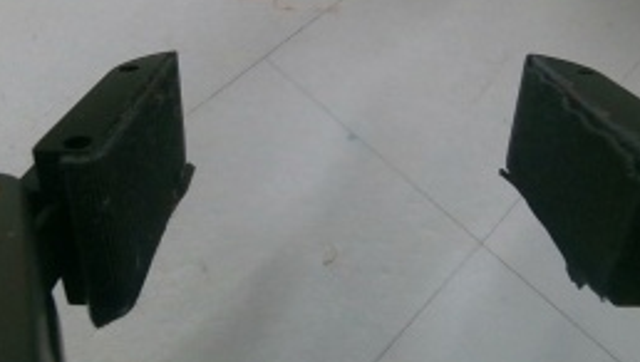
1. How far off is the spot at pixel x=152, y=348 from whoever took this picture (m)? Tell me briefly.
It's 0.141m away.
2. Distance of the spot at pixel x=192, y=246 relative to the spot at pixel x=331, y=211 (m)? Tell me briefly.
Somewhere around 0.041m.
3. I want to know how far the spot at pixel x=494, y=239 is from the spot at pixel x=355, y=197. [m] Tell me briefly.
Approximately 0.042m.
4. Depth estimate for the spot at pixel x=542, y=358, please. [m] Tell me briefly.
Looks like 0.143m.
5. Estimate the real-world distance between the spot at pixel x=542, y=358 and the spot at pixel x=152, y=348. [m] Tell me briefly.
Close to 0.100m.
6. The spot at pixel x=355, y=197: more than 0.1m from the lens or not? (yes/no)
yes
